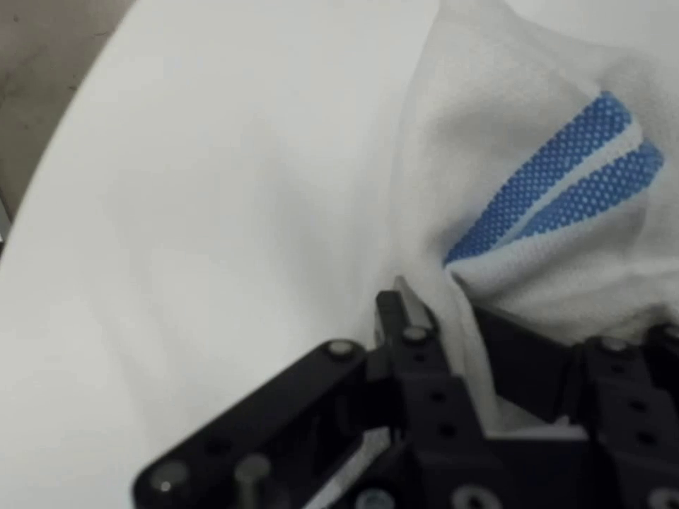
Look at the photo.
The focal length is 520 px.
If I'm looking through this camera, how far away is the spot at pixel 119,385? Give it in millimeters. 239 mm
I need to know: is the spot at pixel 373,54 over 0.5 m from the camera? no
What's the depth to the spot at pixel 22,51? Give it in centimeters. 123.4 cm
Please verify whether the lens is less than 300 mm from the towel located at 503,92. yes
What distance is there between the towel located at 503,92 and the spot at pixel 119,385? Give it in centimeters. 20.5 cm
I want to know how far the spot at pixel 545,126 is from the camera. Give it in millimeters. 143 mm
